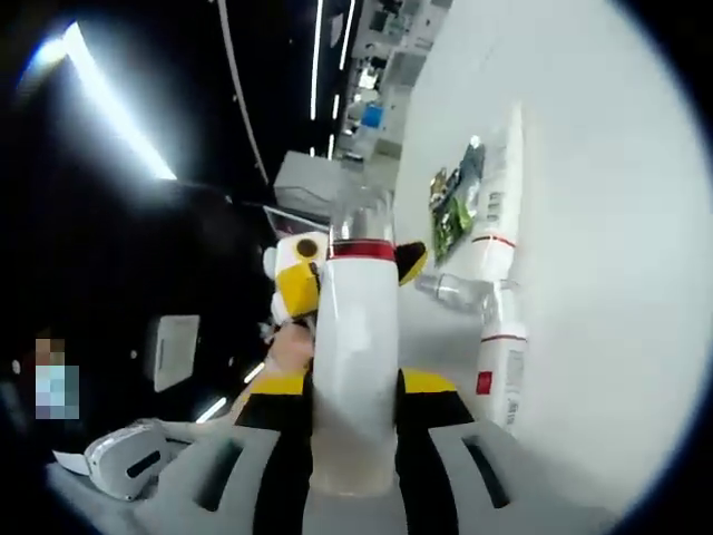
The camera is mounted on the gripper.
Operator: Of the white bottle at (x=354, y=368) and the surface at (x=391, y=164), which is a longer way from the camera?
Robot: The surface at (x=391, y=164)
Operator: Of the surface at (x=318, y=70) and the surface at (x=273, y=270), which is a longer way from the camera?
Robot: The surface at (x=318, y=70)
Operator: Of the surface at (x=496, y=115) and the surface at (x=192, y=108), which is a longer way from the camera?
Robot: The surface at (x=192, y=108)
